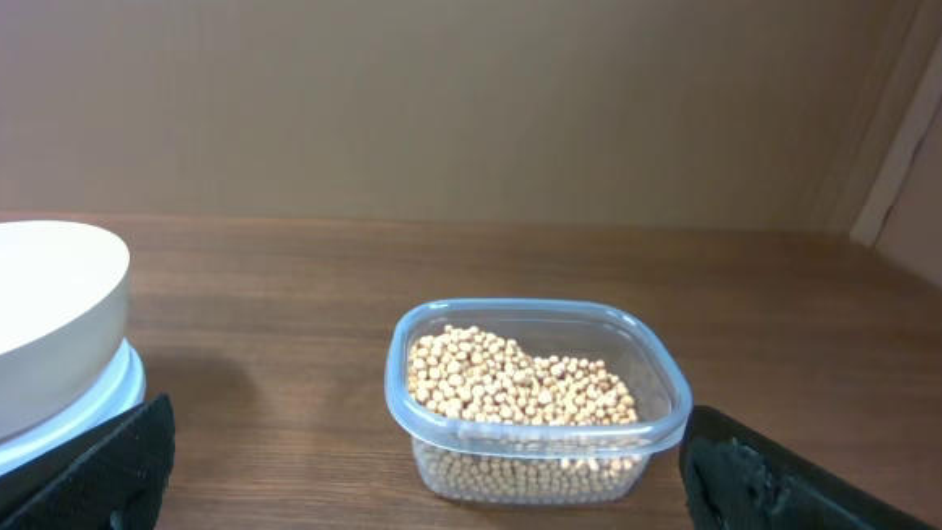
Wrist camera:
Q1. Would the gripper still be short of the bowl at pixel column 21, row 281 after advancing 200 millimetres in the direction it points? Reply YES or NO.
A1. YES.

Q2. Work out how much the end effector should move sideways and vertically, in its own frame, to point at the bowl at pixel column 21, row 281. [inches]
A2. 11.0 inches left and 4.1 inches down.

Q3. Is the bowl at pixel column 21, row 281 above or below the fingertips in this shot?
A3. Above.

